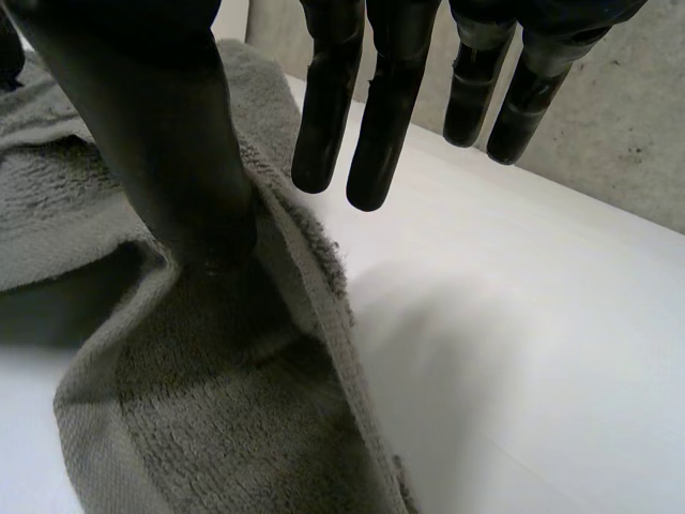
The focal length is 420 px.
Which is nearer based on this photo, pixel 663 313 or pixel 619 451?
pixel 619 451

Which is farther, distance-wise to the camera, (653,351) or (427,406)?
(653,351)

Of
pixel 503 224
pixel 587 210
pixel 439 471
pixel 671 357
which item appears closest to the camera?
pixel 439 471

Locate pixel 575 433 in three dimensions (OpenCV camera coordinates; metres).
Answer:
(0.137, 0.104, 0.243)

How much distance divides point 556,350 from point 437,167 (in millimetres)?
312

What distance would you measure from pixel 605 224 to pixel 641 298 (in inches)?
6.50

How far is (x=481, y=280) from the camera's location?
0.34 meters

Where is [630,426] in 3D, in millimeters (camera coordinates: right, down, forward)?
(178, 105, 254)

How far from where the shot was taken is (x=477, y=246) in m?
0.39

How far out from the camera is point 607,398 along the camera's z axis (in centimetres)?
26.8

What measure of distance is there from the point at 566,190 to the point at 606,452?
45.3cm

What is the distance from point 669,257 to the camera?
468mm

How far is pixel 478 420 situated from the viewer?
23.7 cm

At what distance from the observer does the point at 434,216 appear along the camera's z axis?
1.377ft

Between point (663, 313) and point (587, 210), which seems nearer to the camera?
point (663, 313)

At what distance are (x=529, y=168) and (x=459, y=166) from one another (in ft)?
0.46

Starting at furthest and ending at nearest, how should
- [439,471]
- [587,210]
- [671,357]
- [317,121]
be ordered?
[587,210] → [671,357] → [439,471] → [317,121]

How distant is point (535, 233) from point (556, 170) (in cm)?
23.4

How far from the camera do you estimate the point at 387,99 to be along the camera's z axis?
14.1 centimetres

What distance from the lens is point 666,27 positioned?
1.656 feet

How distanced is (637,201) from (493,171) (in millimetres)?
194

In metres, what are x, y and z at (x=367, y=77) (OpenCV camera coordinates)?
(0.053, -0.322, 0.770)

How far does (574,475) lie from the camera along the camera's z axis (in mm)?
221
